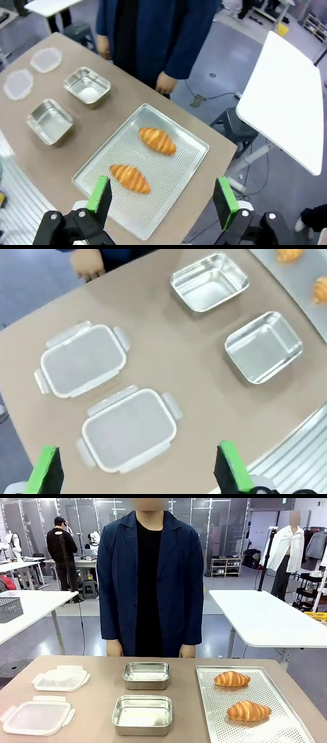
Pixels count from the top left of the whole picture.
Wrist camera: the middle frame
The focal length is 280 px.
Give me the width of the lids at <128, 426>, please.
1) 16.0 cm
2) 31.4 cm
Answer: 1)
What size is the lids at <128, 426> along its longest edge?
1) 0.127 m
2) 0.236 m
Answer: 2)
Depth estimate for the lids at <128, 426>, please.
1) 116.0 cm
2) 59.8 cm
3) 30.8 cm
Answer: 2)
